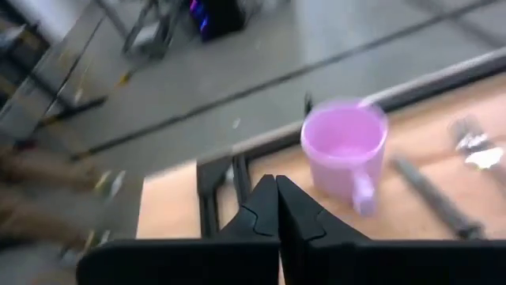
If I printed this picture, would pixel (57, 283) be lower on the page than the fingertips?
Yep.
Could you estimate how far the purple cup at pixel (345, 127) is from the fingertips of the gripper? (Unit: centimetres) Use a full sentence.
Measured from the fingertips, the purple cup at pixel (345, 127) is 24 centimetres away.
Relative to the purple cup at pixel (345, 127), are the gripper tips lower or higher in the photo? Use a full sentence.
In the photo, the gripper tips appear lower than the purple cup at pixel (345, 127).
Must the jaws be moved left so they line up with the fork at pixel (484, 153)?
Nope.
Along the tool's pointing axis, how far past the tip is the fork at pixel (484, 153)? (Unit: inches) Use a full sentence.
The approach-axis offset between the TCP and the fork at pixel (484, 153) is 8 inches.
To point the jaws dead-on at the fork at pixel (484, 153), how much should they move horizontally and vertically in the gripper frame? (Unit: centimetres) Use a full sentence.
The sideways and vertical offset from the gripper's axis to the fork at pixel (484, 153) is 27 centimetres to the right and 6 centimetres down.
